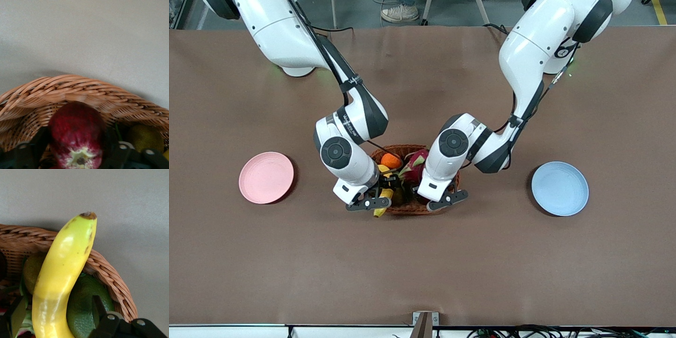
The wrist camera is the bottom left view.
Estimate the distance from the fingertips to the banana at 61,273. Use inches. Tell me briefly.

Looks like 1.6 in.

